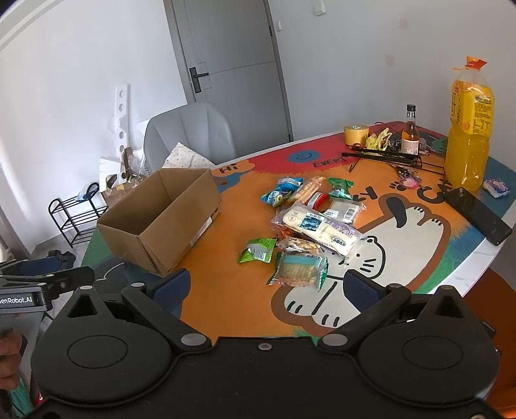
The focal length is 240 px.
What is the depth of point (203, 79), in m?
1.785
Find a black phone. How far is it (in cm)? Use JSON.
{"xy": [471, 208], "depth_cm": 34.5}
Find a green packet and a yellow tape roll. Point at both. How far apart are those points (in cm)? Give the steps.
Green packet: pixel (258, 249), depth ≈ 36.0 cm
Yellow tape roll: pixel (357, 134), depth ≈ 65.9 cm
Difference in the image plane ≈ 40.6 cm
Depth difference = 65.9 - 36.0 = 29.9 cm
Straight-line distance = √(difference in the image plane² + depth difference²) = √(40.6² + 29.9²) = 50.4 cm
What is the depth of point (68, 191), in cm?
177.8
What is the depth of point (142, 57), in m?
1.501
